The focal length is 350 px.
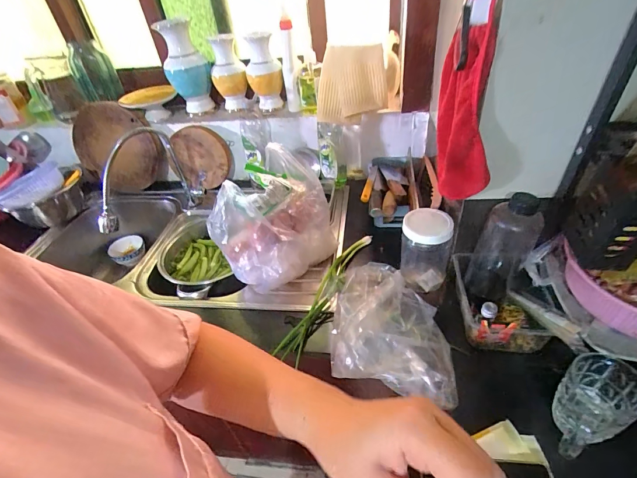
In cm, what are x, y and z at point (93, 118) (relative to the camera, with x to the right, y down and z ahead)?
(-68.9, -37.0, 105.8)

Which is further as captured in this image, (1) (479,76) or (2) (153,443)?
(1) (479,76)

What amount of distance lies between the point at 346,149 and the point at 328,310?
51.0cm

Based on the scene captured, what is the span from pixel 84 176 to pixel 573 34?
4.263 feet

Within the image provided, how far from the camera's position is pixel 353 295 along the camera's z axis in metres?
0.692

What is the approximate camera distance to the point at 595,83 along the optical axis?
0.473 metres

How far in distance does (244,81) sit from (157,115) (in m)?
0.293

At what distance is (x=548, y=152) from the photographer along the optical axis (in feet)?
1.760

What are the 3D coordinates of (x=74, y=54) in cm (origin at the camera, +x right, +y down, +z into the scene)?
(-73.1, -55.4, 103.8)

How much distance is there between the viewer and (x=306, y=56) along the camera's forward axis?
3.319 feet

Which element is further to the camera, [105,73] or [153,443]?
[105,73]

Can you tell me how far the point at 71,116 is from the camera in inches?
42.87

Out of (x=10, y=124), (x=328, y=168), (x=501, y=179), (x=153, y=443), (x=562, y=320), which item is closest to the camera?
(x=153, y=443)

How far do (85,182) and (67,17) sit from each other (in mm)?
491

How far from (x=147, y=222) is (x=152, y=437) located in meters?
1.101

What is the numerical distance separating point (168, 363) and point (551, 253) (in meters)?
0.601

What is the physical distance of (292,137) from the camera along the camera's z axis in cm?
104.9

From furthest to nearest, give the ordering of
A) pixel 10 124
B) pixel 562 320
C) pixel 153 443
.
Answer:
pixel 10 124 > pixel 562 320 > pixel 153 443

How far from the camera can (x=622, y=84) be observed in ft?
1.439

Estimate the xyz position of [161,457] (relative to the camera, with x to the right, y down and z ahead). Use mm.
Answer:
(-88, 123, 195)

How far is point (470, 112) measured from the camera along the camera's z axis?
0.478 meters

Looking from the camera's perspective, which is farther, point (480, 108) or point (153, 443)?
point (480, 108)

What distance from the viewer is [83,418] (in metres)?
0.182
